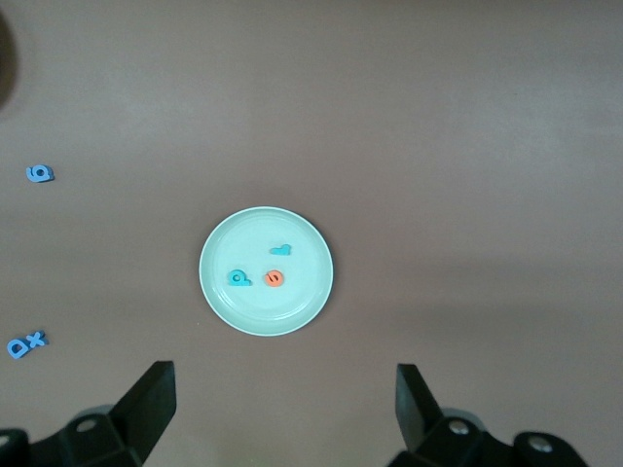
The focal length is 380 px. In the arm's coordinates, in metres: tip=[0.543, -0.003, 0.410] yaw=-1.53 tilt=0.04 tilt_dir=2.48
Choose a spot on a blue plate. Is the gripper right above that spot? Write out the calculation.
Blue plate: pixel (265, 262)
Where the gripper would land: (310, 236)
Gap right in the image ≈ -0.070 m
Gap up in the image ≈ -0.040 m
Image right, in the arm's axes = (cos(yaw), sin(yaw)) = (cos(-1.53), sin(-1.53)) = (0.041, -0.999)
Image up, in the arm's axes = (-sin(yaw), cos(yaw)) = (0.999, 0.041)
Move = gap right × image right + gap up × image up = -0.070 × (0.041, -0.999) + (-0.040) × (0.999, 0.041) = (-0.043, 0.068) m
New position = tip + move = (0.543, -0.003) + (-0.043, 0.068) = (0.500, 0.065) m
Distance to move = √((-0.043)² + 0.068²) = 0.080 m
Lined up (within 0.02 m)? 0.080 ≥ 0.02, so no
